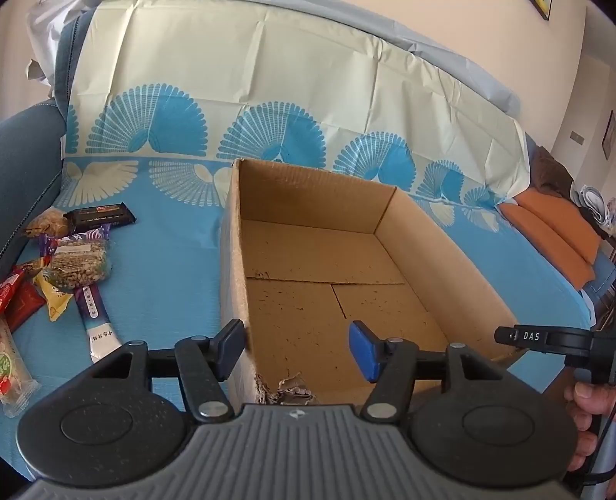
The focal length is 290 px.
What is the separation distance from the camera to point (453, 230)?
724 millimetres

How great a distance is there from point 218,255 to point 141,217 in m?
0.16

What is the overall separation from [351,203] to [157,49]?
52.6 cm

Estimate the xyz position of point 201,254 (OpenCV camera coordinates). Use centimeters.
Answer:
(-14.2, -0.5, 39.8)

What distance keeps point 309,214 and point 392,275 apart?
0.545 feet

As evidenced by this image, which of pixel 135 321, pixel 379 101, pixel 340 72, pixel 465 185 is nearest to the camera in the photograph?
pixel 135 321

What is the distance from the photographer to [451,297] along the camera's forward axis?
0.34 m

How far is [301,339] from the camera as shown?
30.6 cm

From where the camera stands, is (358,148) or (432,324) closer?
(432,324)

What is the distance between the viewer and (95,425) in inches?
1.74

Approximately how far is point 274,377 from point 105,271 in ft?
0.80

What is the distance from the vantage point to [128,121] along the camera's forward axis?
0.47m

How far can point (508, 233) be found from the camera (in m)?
0.87

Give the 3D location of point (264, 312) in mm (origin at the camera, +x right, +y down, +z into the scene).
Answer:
(-40, 62, 322)

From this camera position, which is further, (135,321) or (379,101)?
(379,101)

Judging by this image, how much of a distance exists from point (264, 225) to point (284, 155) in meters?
0.28

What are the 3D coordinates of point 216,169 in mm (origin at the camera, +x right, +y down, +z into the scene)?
(-182, -196, 593)

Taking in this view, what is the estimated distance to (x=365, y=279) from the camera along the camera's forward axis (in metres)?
0.41

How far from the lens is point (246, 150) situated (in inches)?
24.01

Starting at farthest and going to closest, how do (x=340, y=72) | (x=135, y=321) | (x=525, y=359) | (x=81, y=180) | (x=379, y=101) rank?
(x=379, y=101)
(x=340, y=72)
(x=81, y=180)
(x=525, y=359)
(x=135, y=321)

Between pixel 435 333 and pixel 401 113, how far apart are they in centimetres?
63.0

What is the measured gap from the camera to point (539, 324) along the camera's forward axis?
48.8 centimetres
